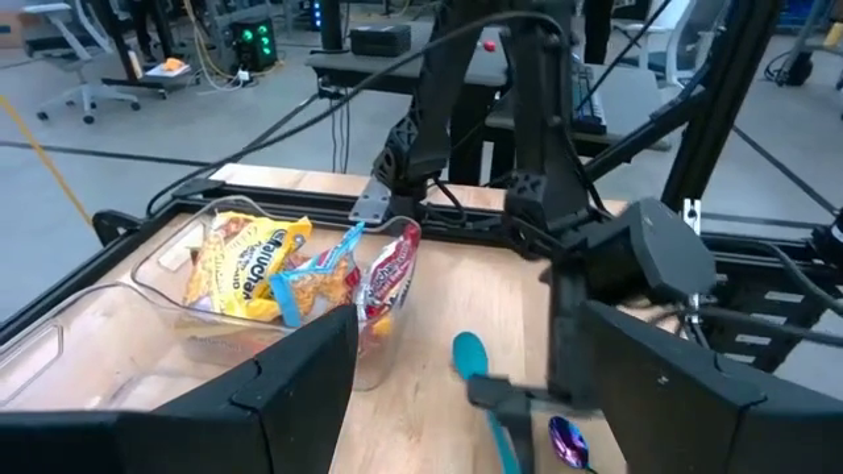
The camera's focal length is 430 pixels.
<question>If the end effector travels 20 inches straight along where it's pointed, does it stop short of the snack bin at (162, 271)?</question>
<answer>Nope.</answer>
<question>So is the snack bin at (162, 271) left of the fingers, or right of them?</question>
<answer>Left!</answer>
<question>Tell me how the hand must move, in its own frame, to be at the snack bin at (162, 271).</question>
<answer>Left 10.4 inches, down 4.4 inches, forward 10.9 inches.</answer>
